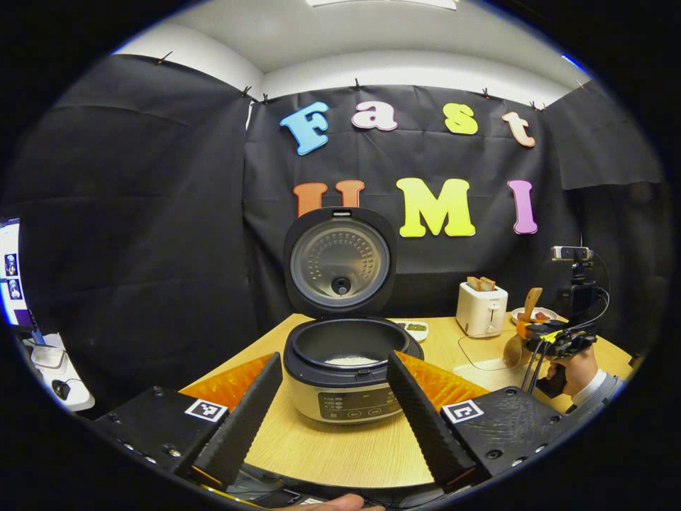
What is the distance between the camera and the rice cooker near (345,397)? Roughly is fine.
Approximately 23 cm
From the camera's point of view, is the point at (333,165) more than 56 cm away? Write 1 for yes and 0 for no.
1
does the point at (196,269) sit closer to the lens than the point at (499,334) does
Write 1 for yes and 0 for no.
0
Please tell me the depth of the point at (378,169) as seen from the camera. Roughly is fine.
Approximately 91 cm
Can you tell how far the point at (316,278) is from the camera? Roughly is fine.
Approximately 43 cm
